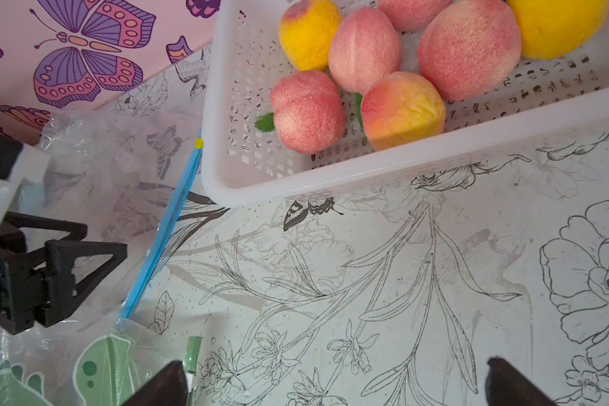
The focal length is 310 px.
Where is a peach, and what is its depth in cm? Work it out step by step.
Position in the image: (470, 41)
Endpoints: (440, 13), (502, 80)
Size in the image = √((502 − 440)² + (80 − 13)²) = 91 px
Actual size ≈ 6.6 cm
Distance from the camera = focal length × actual size ÷ size in the image = 310 × 6.6 ÷ 91 = 22.5 cm
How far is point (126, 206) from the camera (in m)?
0.435
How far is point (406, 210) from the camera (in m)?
0.274
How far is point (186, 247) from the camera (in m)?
0.365
